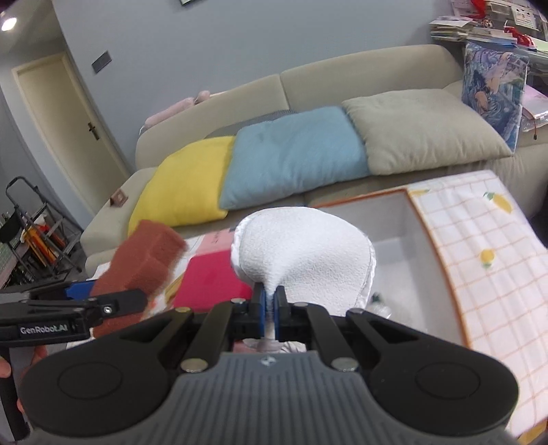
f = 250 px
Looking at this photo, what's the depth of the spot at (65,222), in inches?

77.6 inches

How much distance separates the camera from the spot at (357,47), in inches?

42.2 inches

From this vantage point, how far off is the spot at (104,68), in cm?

117.7 centimetres

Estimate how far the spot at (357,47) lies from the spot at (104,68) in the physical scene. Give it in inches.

62.5 inches

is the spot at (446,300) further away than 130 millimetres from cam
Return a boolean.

true

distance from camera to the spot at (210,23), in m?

1.045 metres

